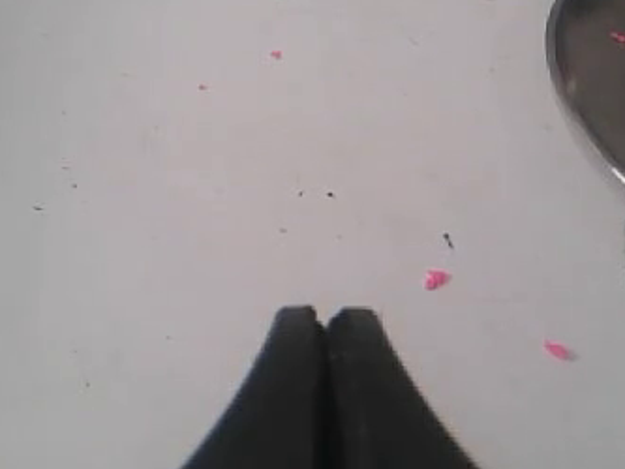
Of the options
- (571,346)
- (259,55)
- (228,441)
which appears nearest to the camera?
(228,441)

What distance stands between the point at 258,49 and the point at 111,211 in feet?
0.355

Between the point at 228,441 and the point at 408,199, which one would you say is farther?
the point at 408,199

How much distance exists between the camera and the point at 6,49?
1.206 feet

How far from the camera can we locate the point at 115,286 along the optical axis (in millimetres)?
295

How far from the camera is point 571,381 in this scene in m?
0.289

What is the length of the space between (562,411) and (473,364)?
2.8cm

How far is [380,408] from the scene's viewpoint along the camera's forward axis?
9.2 cm

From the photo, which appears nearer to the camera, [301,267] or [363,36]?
[301,267]

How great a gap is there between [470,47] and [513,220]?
10.3 cm

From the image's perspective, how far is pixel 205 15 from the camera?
0.397 meters

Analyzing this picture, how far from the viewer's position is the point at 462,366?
288 mm

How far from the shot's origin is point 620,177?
347 mm

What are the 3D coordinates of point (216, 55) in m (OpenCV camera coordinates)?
(-0.040, -0.074, 0.378)

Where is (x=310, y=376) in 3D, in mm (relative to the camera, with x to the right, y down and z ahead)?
(0, 15, 98)

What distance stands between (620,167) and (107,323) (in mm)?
196

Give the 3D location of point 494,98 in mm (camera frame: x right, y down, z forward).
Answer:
(75, -56, 378)

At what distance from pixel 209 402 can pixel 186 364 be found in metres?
0.014

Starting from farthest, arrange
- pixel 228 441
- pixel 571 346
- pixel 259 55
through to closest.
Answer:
pixel 259 55, pixel 571 346, pixel 228 441

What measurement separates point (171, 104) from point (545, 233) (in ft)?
0.485

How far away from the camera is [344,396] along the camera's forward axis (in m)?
0.094

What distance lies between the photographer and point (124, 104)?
0.352 metres
